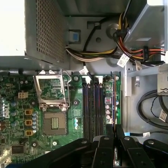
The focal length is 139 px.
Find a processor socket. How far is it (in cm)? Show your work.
Location: (54, 120)
Opposite edges: (43, 123), (65, 123)
Size in the image = 65 - 43 = 22 px
Physical size ≈ 3.9 cm
Depth = focal length * physical size / size in the image = 139 * 3.9 / 22 = 24.6 cm
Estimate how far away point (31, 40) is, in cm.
11.2
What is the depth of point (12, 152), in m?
0.244
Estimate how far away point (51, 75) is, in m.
0.219
